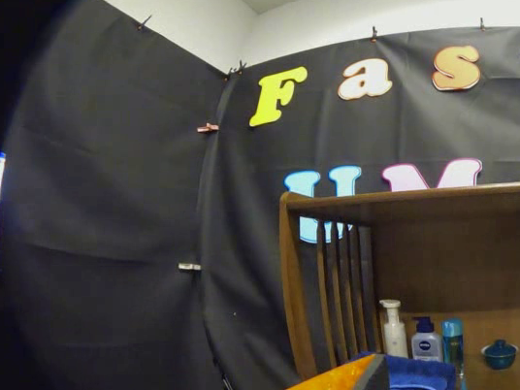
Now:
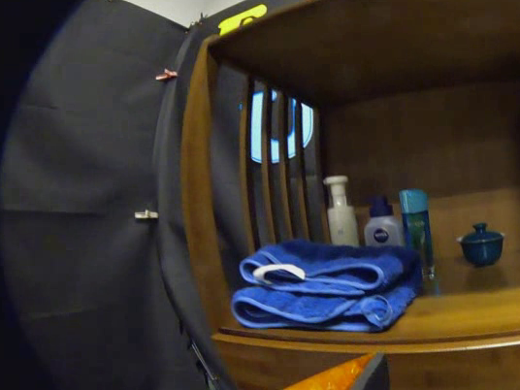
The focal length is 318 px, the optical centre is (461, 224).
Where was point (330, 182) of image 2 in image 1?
[387, 306]
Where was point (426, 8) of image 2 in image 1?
[475, 199]
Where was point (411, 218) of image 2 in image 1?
[450, 340]
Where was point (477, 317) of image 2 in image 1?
out of view
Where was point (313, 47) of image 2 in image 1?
[379, 209]
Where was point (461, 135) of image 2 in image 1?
[490, 261]
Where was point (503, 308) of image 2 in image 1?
out of view
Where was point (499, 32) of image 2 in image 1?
out of view
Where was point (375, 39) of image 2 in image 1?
[431, 207]
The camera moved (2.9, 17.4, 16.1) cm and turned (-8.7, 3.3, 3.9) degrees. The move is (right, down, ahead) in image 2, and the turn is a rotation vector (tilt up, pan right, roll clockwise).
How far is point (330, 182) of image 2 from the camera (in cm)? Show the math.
Same point in image 1: (387, 306)
Lens distortion: too large to triangulate
Depth by eye ≈ 45.1 cm
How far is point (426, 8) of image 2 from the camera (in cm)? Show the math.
Same point in image 1: (475, 199)
Lens distortion: too large to triangulate
Depth by eye ≈ 27.9 cm
